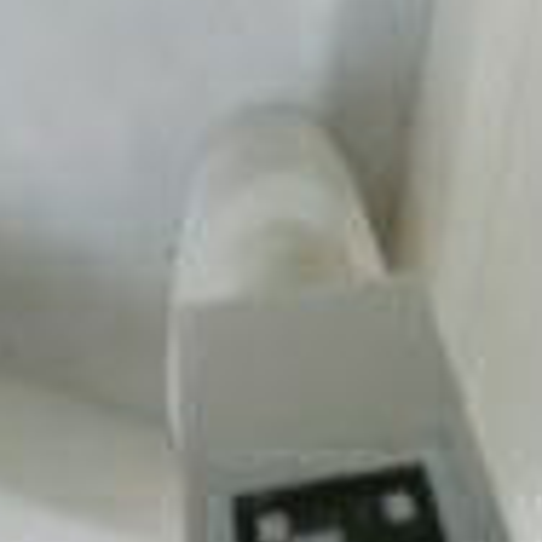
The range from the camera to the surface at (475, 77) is 125 millimetres.
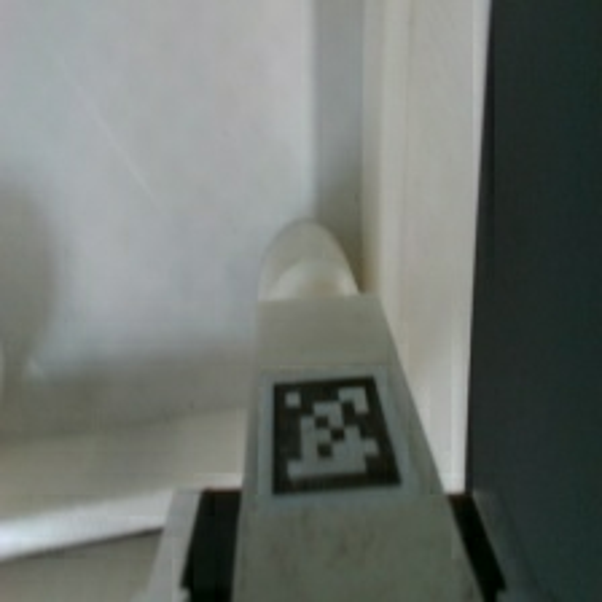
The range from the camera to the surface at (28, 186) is 126 millimetres.
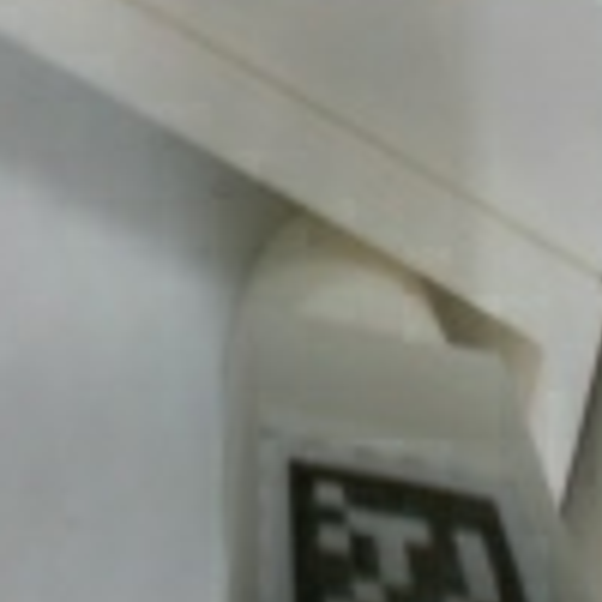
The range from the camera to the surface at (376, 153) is 113 millimetres.
